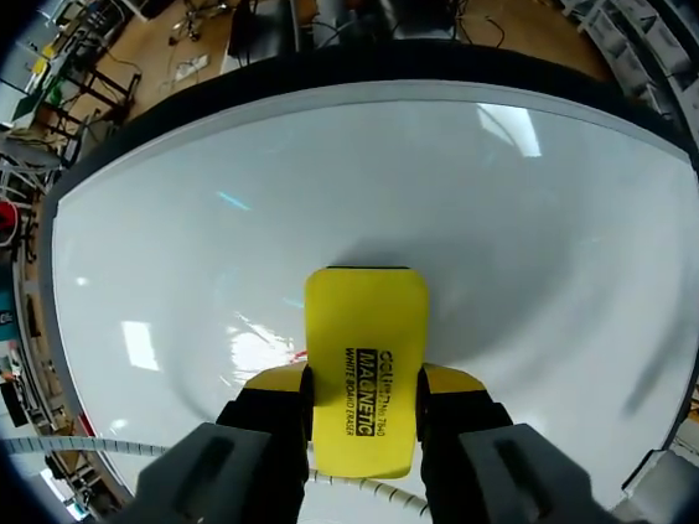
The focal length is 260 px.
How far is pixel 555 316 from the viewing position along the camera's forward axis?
115mm

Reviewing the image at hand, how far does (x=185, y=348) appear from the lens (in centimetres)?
14.1

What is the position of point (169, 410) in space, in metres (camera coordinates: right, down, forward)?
(-0.145, 0.118, 0.145)

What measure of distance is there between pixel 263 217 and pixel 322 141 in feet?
0.169

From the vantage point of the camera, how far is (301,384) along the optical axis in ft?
0.277

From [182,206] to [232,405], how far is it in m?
0.129

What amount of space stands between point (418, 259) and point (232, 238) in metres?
0.101

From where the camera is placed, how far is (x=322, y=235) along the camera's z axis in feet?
0.427

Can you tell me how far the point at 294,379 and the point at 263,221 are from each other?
0.275ft

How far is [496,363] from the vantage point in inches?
4.72

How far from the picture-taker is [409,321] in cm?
9.2

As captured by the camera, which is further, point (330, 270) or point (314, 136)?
point (314, 136)

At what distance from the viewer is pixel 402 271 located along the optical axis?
0.307 ft

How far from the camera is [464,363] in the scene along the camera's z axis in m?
0.122

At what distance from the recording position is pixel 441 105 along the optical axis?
0.122 m

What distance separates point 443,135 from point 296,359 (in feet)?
0.474

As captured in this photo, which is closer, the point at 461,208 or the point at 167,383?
the point at 461,208

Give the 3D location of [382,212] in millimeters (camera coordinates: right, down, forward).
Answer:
(16, -24, 127)

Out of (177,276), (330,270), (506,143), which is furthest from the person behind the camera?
(177,276)

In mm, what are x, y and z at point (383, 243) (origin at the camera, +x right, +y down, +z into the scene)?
(17, -9, 127)

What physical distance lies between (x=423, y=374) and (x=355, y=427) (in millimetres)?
35

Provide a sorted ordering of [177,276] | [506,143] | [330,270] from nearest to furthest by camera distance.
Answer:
1. [330,270]
2. [506,143]
3. [177,276]

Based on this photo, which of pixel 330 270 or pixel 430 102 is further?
pixel 430 102
